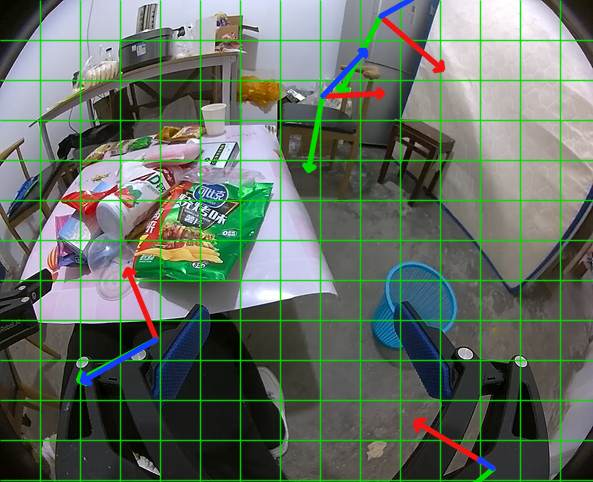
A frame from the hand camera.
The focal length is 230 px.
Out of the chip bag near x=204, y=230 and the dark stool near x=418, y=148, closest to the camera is the chip bag.
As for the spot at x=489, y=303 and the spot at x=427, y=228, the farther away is the spot at x=427, y=228.
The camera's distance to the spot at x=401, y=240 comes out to 1.04 m.
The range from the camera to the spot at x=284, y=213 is 0.34 m.
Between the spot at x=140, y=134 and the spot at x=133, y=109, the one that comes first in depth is the spot at x=140, y=134.
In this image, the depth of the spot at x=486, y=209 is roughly 0.98 m.
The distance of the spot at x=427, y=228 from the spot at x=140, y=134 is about 1.72 m.
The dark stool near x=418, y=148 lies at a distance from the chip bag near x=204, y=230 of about 1.23 m.
